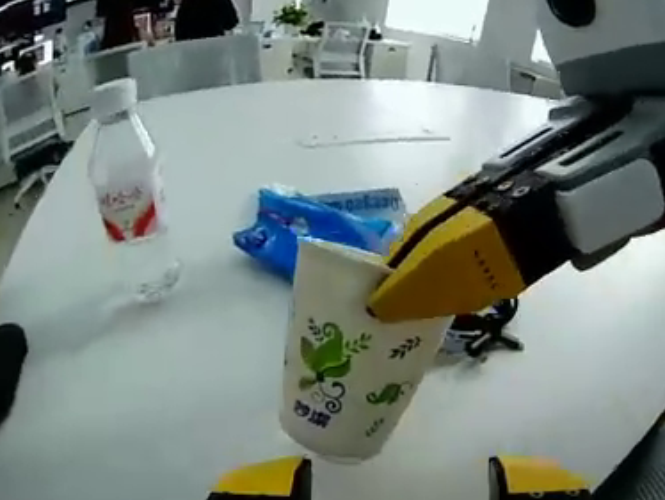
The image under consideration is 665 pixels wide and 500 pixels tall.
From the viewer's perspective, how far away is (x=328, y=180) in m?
0.482

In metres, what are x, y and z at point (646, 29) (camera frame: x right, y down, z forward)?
(0.091, -0.075, 0.071)

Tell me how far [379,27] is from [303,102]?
13.992 feet

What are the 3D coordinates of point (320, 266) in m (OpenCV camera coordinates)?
(-0.004, 0.005, 0.131)

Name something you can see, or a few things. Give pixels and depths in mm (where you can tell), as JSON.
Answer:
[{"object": "water bottle", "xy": [125, 166]}, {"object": "paper cup", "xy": [352, 354], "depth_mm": 132}, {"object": "blue packet", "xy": [328, 216], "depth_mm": 326}, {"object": "round white counter", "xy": [141, 422], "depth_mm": 200}]

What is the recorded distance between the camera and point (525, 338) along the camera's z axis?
0.877 ft

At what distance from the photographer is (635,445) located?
0.176 meters

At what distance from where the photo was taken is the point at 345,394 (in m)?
0.137

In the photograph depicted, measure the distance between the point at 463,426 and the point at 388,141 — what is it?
521 millimetres

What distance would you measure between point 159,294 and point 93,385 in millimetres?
95

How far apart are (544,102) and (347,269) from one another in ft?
5.560

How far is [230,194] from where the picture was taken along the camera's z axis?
17.37 inches

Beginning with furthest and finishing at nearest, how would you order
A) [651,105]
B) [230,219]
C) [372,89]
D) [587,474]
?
[372,89]
[230,219]
[587,474]
[651,105]

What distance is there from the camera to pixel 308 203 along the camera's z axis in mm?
335

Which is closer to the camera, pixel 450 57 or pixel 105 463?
pixel 105 463

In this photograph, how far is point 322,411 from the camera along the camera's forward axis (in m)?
0.143

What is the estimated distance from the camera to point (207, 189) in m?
0.453
